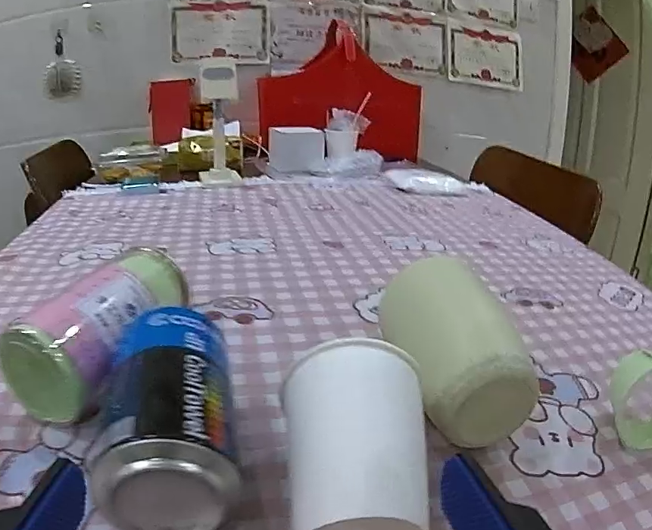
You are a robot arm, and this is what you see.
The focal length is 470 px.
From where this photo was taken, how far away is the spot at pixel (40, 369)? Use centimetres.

21.0 cm.

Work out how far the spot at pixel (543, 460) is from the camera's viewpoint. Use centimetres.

23.4 cm.

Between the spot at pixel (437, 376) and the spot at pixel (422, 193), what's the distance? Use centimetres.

62.7 cm.

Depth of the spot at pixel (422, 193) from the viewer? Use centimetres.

81.8 cm.

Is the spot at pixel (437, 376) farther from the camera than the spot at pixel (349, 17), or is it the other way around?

The spot at pixel (349, 17).

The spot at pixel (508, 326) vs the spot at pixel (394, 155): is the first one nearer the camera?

Yep.

